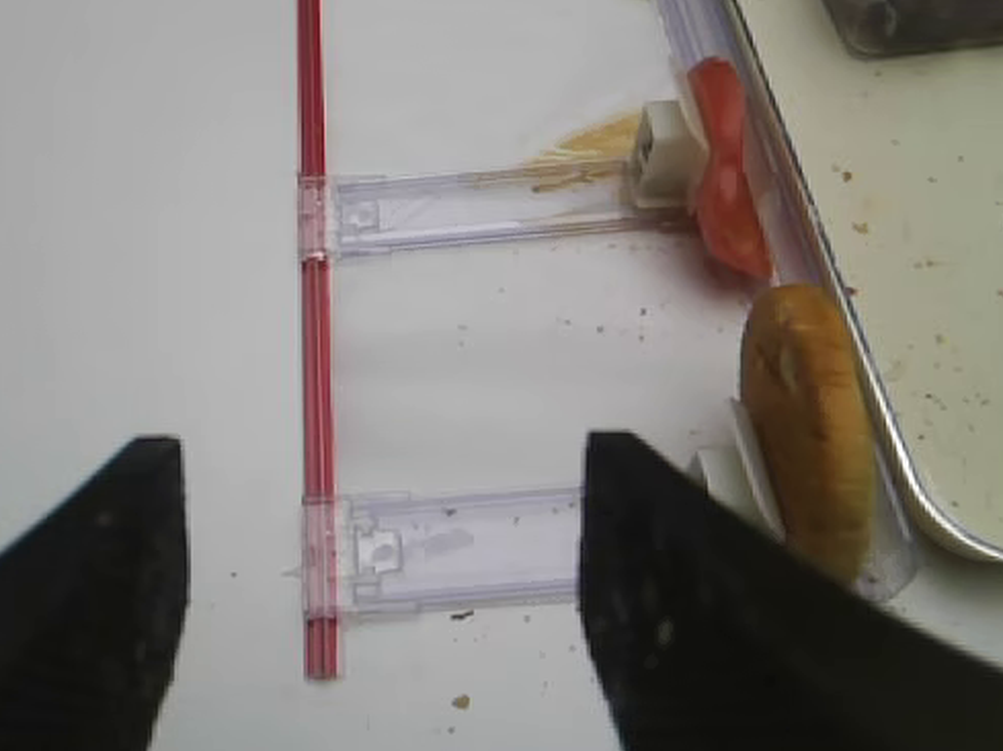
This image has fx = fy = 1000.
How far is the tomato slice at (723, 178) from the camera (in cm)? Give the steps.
Real span: about 7.4 cm
Edge pixels: (705, 61), (738, 269)
Span in the image = sqrt((738 - 705)^2 + (269 - 61)^2) = 211 px
Distance = focal length * real span / span in the image = 1000 * 7.4 / 211 = 35.1 cm
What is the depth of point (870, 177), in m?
0.37
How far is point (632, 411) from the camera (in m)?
0.33
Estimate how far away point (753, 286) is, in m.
0.35
